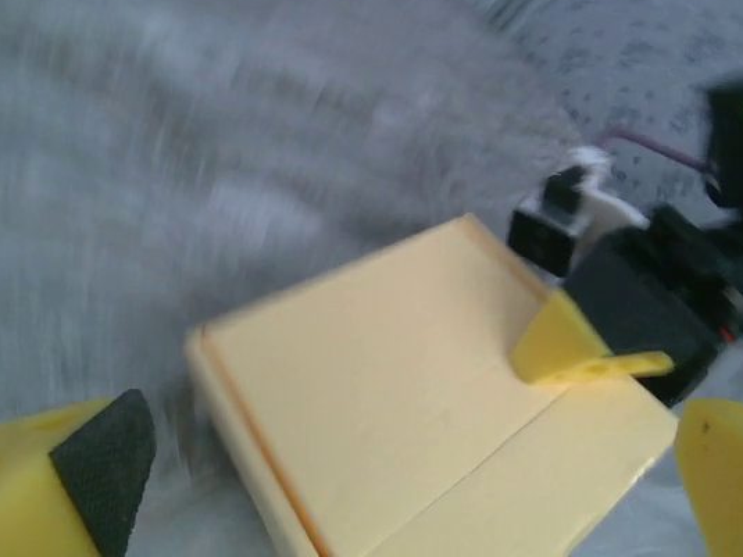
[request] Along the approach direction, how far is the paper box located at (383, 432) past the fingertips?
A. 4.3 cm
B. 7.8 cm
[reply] B
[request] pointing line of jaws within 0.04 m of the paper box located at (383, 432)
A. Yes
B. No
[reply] B
